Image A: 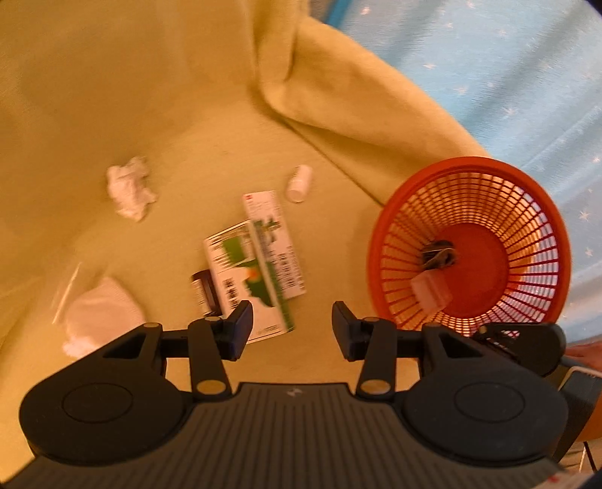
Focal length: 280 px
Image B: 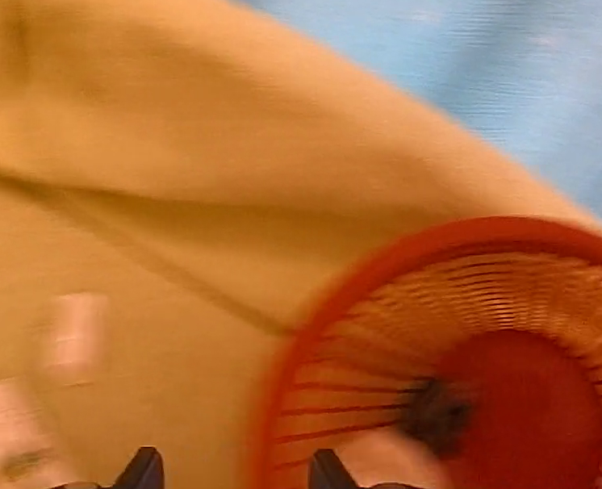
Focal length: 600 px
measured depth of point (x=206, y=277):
40.0 centimetres
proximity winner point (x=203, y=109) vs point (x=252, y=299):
Point (x=203, y=109)
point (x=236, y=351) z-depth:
38.3 centimetres
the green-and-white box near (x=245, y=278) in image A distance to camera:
26.0 centimetres
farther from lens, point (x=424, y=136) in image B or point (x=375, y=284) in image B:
Point (x=424, y=136) in image B
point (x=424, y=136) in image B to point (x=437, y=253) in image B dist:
10.9 centimetres
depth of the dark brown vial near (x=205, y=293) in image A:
26.4 centimetres
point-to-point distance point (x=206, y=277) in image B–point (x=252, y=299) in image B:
3.5 centimetres
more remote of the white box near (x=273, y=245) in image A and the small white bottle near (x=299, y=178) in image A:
The small white bottle
